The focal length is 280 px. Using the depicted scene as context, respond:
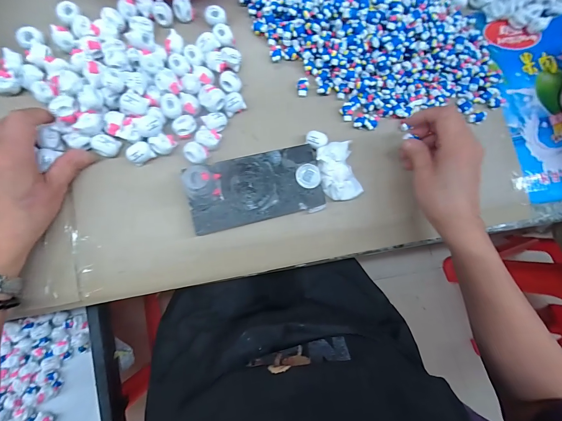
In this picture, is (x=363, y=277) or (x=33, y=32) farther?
(x=363, y=277)

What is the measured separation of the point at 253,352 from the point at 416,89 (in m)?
0.393

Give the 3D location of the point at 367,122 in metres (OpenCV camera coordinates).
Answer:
(0.109, -0.110, 0.349)

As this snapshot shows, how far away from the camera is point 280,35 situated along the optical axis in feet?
1.158

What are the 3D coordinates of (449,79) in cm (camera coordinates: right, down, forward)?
(22.5, -17.5, 37.4)

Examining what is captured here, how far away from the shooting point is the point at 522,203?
0.374 meters

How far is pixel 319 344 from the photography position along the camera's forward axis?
31.2cm

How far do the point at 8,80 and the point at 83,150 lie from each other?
109 millimetres

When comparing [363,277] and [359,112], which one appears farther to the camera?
[363,277]

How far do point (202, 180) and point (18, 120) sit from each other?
0.173m

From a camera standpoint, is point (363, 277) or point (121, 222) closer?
point (121, 222)

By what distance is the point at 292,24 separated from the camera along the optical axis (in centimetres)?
34.2

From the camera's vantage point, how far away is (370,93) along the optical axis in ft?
1.165

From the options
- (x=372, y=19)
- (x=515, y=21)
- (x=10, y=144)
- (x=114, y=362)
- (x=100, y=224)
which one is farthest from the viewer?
(x=114, y=362)

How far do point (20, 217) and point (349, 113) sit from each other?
0.357m

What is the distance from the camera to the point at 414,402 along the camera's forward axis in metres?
0.206

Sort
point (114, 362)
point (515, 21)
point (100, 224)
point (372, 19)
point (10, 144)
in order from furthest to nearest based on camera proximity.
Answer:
point (114, 362)
point (515, 21)
point (372, 19)
point (100, 224)
point (10, 144)

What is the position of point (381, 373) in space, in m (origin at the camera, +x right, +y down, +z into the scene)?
(0.090, 0.146, 0.250)

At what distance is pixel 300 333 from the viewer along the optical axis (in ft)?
1.125

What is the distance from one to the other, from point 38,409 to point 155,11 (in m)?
0.632

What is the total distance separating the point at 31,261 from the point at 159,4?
316 millimetres

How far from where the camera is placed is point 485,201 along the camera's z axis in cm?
41.6

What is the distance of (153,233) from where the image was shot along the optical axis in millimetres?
305
